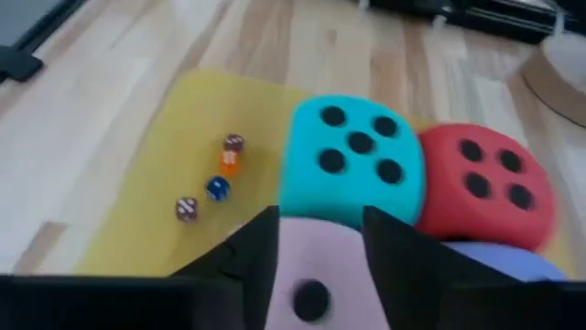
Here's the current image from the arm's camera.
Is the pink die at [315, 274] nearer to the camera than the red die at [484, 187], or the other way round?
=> pink die
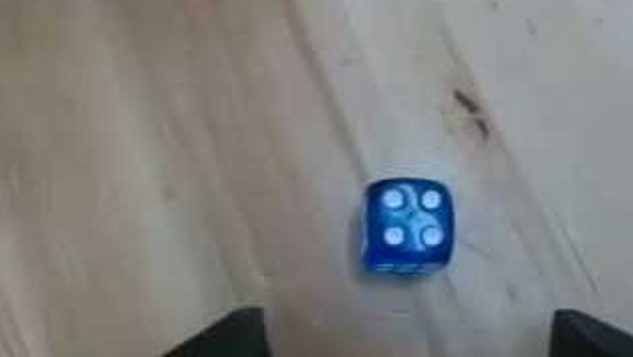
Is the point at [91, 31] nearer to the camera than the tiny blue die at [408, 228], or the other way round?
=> tiny blue die at [408, 228]
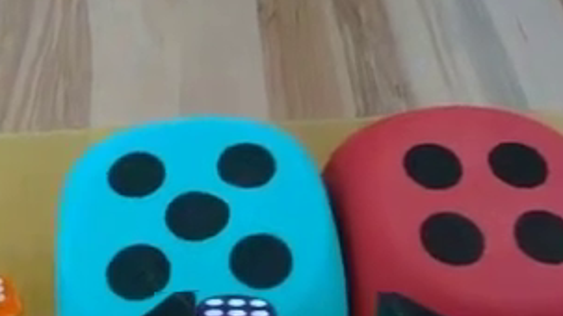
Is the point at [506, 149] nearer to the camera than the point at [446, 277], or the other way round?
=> point at [446, 277]
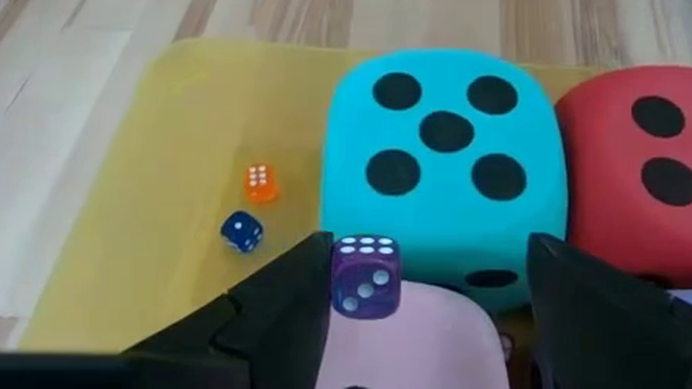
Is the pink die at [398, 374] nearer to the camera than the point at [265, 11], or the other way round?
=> pink die at [398, 374]
